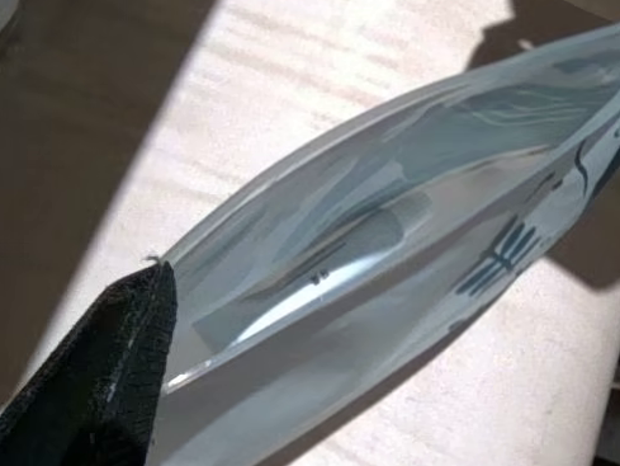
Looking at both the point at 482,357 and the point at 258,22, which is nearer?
the point at 482,357

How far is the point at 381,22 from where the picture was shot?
37.2cm

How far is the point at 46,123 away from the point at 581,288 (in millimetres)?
217

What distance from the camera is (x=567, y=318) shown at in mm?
316

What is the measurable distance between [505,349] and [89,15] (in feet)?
0.702

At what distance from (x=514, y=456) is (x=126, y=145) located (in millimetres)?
189

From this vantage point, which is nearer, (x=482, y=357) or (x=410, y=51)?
(x=482, y=357)

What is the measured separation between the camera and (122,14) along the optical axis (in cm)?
35.5

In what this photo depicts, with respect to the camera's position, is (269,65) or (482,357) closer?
(482,357)

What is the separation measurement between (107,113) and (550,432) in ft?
0.688

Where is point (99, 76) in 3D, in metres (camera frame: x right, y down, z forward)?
(-0.082, -0.060, 0.340)

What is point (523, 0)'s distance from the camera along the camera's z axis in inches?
15.46

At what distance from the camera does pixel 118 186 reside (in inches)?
12.59

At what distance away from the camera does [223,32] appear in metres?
0.360

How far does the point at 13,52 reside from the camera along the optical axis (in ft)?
1.106

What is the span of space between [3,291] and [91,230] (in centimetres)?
3.8

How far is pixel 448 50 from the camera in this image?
1.220ft

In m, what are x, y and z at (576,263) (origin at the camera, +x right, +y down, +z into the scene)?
(0.106, 0.012, 0.324)

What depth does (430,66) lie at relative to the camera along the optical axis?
36.6 cm

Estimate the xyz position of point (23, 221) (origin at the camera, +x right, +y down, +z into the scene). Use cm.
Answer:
(-10.3, -0.3, 30.7)

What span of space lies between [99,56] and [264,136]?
73mm
